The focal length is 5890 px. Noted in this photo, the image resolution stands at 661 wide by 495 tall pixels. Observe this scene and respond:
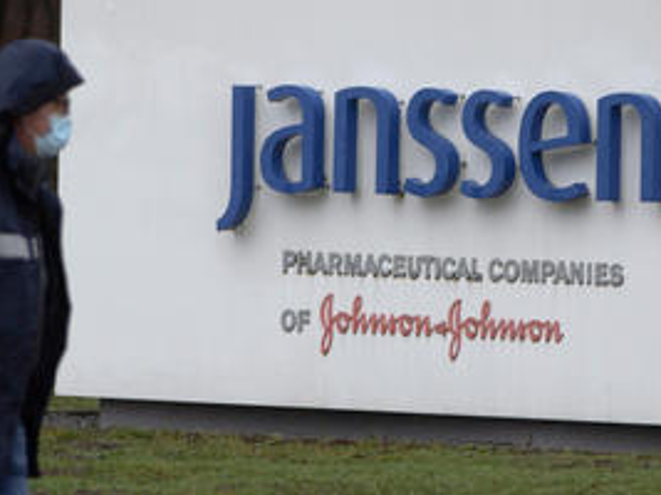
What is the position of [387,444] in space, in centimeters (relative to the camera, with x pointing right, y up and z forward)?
(34, -116, 3472)

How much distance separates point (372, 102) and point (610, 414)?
2373 millimetres

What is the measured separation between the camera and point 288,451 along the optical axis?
34.3 m

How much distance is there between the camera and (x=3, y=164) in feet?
50.2

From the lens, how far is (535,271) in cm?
3373

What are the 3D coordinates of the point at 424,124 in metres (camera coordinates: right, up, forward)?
(0.54, 0.71, 34.14)

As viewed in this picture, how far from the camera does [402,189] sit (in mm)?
34169

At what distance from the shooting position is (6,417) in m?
15.1

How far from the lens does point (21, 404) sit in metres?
15.3

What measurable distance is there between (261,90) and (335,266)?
115cm

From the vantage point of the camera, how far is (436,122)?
34229 millimetres

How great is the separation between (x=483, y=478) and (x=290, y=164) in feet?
14.5

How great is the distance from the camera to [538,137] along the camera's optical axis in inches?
1325

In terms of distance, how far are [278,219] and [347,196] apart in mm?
537

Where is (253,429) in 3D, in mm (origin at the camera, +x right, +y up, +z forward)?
(-464, -1101, 35681)

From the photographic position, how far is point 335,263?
114 feet

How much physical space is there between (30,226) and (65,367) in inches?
815
